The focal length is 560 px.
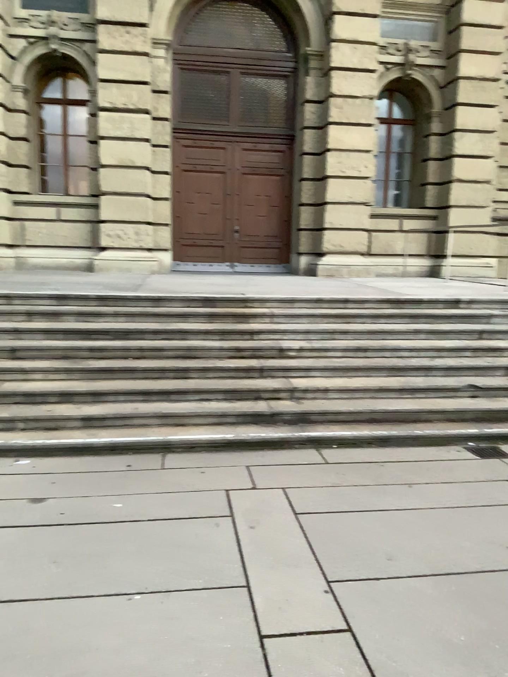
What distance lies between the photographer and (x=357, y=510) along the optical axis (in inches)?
140

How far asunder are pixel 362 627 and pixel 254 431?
2.56 metres

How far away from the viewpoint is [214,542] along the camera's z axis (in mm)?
3123

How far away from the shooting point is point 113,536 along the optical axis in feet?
10.3

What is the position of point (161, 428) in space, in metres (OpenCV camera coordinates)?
(-0.79, 0.84, 4.87)

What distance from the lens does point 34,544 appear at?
3049mm

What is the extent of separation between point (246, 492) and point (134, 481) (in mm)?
794

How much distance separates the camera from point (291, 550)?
305 cm

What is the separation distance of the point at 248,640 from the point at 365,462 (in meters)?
2.25

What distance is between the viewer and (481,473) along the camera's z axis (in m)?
4.19

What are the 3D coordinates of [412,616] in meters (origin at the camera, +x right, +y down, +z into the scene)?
(0.71, 1.27, 2.51)

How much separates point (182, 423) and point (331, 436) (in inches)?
51.4

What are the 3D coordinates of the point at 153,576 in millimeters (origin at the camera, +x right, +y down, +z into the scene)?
(-491, 1211, 2770)

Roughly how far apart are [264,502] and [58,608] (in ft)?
4.87

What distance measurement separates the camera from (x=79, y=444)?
4605mm

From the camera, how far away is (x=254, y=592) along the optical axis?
8.71 feet

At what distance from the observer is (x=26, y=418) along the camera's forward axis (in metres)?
4.78
